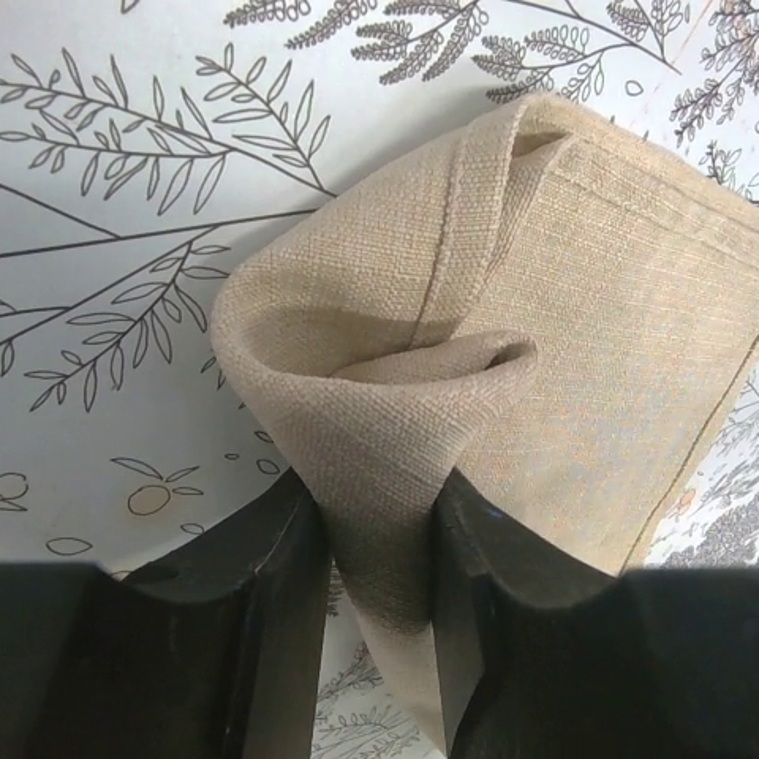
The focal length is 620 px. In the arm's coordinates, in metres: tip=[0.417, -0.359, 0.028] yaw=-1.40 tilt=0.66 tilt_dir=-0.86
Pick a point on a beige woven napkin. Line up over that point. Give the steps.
Beige woven napkin: pixel (539, 309)
Spot straight below the gripper: (358, 443)
Offset right in the image ≈ 0.054 m
Offset up in the image ≈ 0.025 m
Image right, in the arm's axes = (cos(yaw), sin(yaw)) = (cos(-1.40), sin(-1.40)) = (0.170, -0.985)
Image up, in the arm's axes = (-sin(yaw), cos(yaw)) = (0.985, 0.170)
Move = offset right · image right + offset up · image up = 0.054 · (0.170, -0.985) + 0.025 · (0.985, 0.170) = (0.034, -0.049) m
Target = tip + move = (0.417, -0.359) + (0.034, -0.049) = (0.451, -0.408) m
Distance to move = √(0.034² + (-0.049)²) = 0.060 m
Lined up before the move (within 0.02 m)? 0.060 ≥ 0.02, so no
